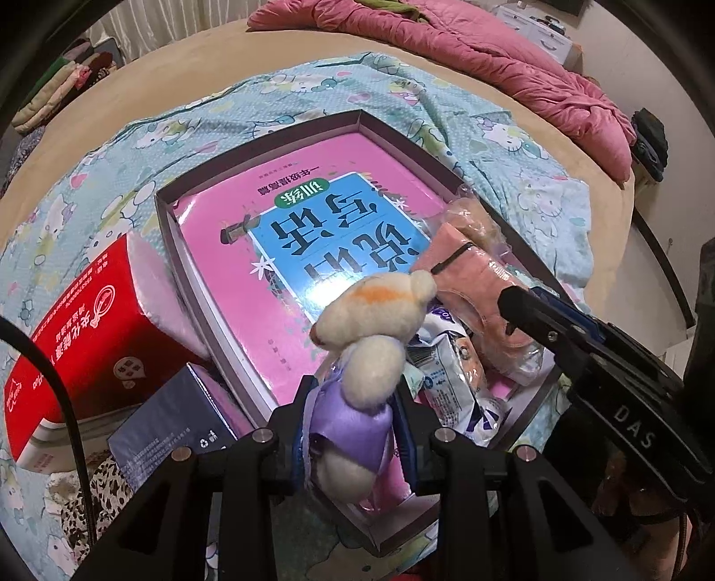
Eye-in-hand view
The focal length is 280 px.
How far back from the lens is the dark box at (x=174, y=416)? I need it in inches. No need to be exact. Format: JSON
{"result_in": 4}
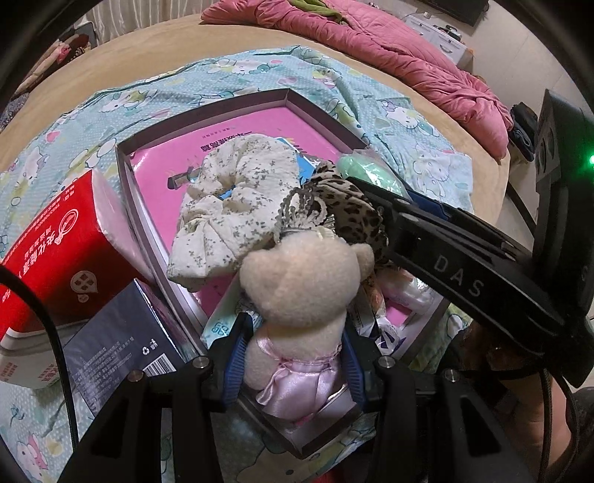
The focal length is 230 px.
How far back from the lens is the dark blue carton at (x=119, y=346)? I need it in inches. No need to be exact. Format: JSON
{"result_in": 3}
